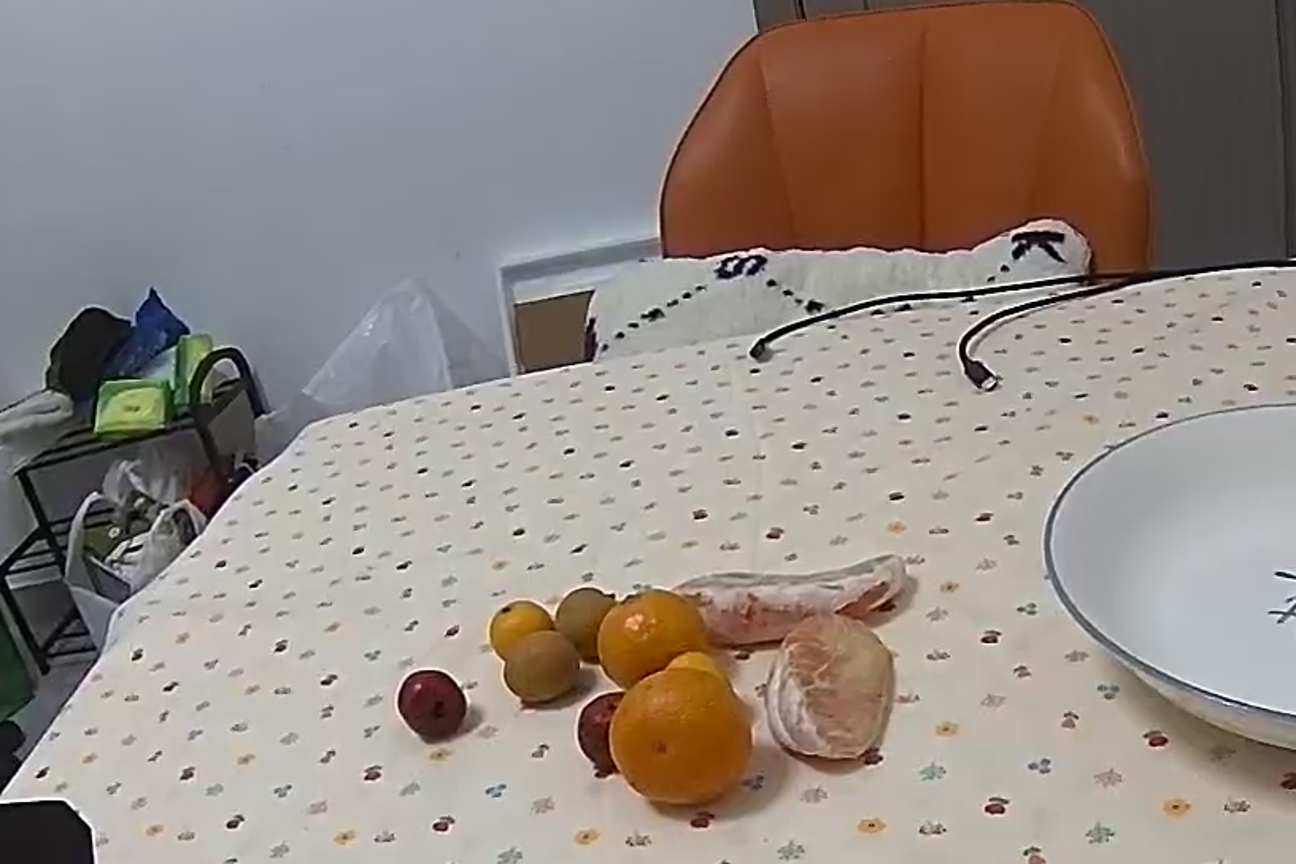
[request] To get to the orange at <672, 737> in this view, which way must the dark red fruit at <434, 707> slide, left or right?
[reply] right
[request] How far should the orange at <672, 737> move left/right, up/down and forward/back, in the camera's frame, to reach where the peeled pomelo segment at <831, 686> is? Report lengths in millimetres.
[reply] 47 right, 13 up, 29 forward
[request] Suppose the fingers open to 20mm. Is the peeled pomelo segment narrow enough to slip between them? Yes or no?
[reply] No.
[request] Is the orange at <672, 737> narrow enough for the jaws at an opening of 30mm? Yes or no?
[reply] No.
